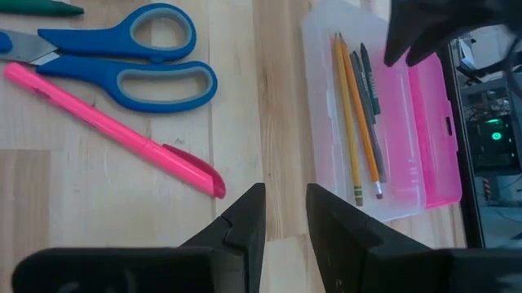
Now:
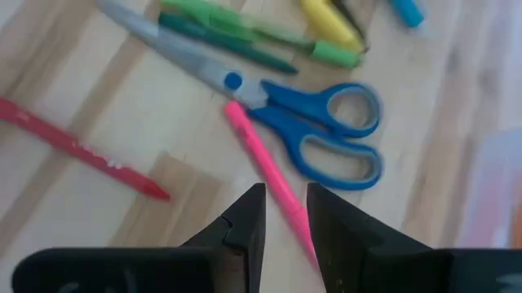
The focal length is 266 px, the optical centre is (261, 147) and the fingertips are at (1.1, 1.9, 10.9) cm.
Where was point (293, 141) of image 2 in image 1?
[108, 83]
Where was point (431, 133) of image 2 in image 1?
[259, 29]
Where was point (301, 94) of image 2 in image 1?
[100, 32]
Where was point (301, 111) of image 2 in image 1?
[103, 50]
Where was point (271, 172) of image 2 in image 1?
[98, 121]
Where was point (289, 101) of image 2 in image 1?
[84, 44]
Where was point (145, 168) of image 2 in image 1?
out of view
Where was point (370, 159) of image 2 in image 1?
[202, 72]
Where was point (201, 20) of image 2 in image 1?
out of view
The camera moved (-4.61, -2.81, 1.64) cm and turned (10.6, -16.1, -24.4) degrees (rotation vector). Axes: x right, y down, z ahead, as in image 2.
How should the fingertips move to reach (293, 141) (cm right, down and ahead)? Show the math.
Match in image 1: (108, 83)
Lens distortion: small
Without the rotation = (108, 83) rotated by (-10.6, 16.1, 24.4) degrees = (222, 101)
Parallax in x = 222 - 293 = -71 px
Pixels from centre = 222 - 261 = -39 px
Depth = (focal length × move right - pixels from centre × move ahead) / parallax = (266 × (-4.61) - (-39) × 1.64) / (-71) = (-1226.26 - (-63.96)) / (-71) = -1162.3 / (-71) = 16.4 cm
Right of the camera = (x - centre x) × depth / focal length = (293 - 261) × 16.4 / 266 = 2.0 cm
Down from the camera = (y - centre y) × depth / focal length = (141 - 147) × 16.4 / 266 = -0.4 cm
From the fingertips = (right, down, depth) - fingertips = (2.0, -0.4, 16.4) - (1.1, 1.9, 10.9) = (0.9, -2.3, 5.5) cm
Would closing now pinch that exact spot? no
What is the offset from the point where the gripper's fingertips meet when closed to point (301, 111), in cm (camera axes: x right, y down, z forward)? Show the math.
Match in image 1: (103, 50)
Lens distortion: small
Without the rotation = (103, 50) rotated by (-10.6, 16.1, 24.4) degrees = (231, 75)
Parallax in x = 231 - 301 = -70 px
Pixels from centre = 231 - 261 = -30 px
Depth = (focal length × move right - pixels from centre × move ahead) / parallax = (266 × (-4.61) - (-30) × 1.64) / (-70) = (-1226.26 - (-49.2)) / (-70) = -1177.06 / (-70) = 16.8 cm
Right of the camera = (x - centre x) × depth / focal length = (301 - 261) × 16.8 / 266 = 2.5 cm
Down from the camera = (y - centre y) × depth / focal length = (111 - 147) × 16.8 / 266 = -2.3 cm
From the fingertips = (right, down, depth) - fingertips = (2.5, -2.3, 16.8) - (1.1, 1.9, 10.9) = (1.4, -4.2, 5.9) cm
Would closing now pinch that exact spot? no
